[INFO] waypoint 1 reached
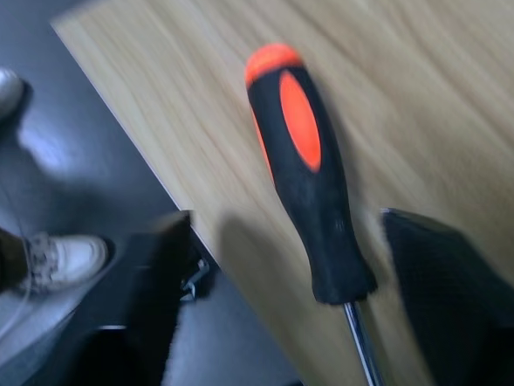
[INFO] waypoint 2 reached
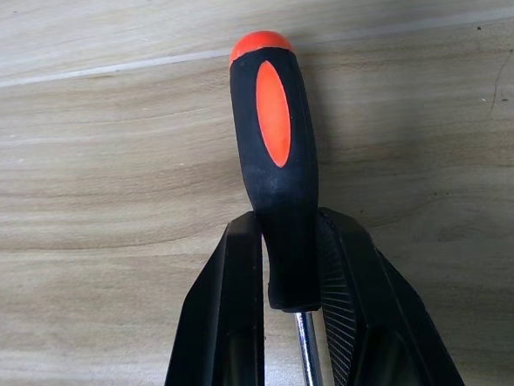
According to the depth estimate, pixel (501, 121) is 4.3 in from the camera.
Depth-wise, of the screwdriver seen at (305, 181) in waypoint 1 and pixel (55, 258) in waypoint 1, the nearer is the screwdriver seen at (305, 181) in waypoint 1.
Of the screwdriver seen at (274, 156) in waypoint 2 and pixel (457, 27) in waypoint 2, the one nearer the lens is the screwdriver seen at (274, 156) in waypoint 2.
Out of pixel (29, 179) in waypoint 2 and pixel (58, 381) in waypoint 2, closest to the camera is pixel (58, 381) in waypoint 2.
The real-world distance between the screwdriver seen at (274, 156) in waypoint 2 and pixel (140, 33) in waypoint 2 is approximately 3.9 in.
